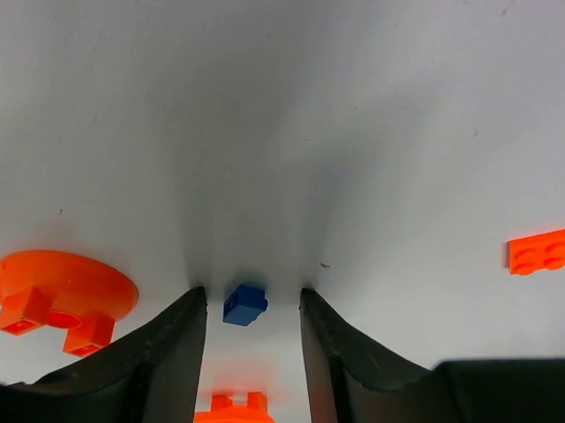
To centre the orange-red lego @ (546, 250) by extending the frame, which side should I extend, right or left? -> right
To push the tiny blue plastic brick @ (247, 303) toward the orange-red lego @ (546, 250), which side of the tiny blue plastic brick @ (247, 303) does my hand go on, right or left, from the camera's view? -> left
